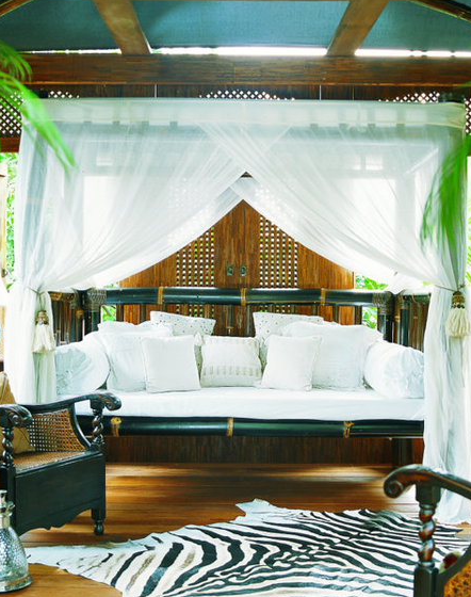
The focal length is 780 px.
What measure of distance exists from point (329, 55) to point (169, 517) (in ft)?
9.12

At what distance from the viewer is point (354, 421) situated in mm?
4699

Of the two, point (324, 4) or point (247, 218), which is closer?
point (324, 4)

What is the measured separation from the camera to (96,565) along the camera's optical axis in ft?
11.5

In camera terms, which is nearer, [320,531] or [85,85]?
[320,531]

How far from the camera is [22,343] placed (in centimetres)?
440

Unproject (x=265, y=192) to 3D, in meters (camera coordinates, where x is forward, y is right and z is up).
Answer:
(5.47, 0.21, 0.75)

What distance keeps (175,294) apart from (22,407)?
92.3 inches

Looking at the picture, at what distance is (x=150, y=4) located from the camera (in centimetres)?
469

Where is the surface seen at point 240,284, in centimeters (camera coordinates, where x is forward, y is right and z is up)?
(583, 4, 11)

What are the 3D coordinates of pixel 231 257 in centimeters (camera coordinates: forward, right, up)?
(585, -3, 31)

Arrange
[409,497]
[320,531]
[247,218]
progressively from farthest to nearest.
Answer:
1. [247,218]
2. [409,497]
3. [320,531]

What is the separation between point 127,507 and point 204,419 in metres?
0.68

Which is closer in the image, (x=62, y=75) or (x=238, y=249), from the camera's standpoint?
(x=62, y=75)

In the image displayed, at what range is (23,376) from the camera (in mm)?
4391

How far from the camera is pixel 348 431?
4701 millimetres

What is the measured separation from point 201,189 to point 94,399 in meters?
1.36

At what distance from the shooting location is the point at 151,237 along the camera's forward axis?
15.0 feet

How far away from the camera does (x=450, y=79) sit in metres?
4.63

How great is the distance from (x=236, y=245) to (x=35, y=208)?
1811mm

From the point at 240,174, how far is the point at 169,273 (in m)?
1.51

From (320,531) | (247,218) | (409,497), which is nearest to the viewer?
(320,531)

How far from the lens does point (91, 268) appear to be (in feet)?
14.8
